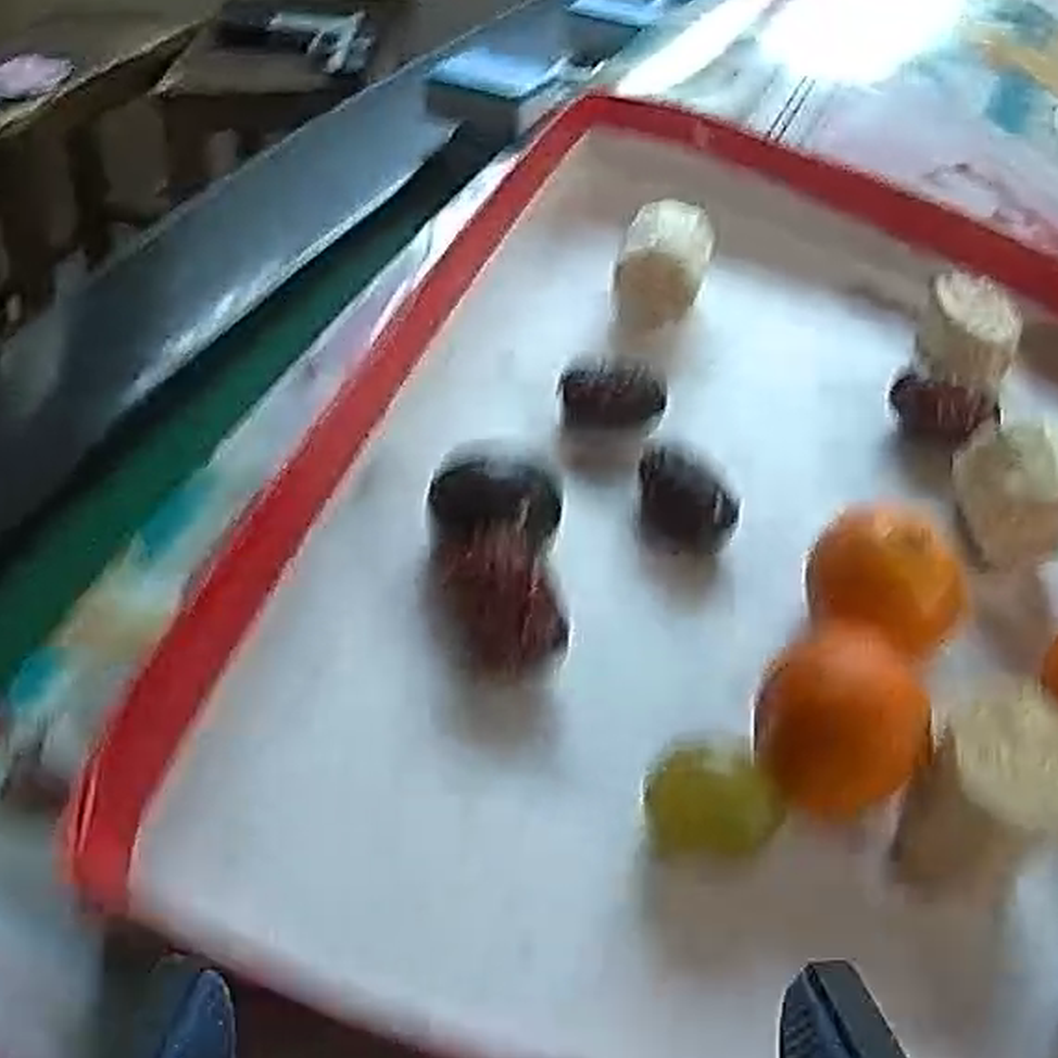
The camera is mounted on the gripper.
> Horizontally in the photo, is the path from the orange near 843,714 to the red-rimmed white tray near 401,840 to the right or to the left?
left
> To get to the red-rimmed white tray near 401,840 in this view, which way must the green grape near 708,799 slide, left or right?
left
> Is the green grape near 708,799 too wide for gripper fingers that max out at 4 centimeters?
No.
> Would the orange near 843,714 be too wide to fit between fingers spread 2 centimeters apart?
Yes.
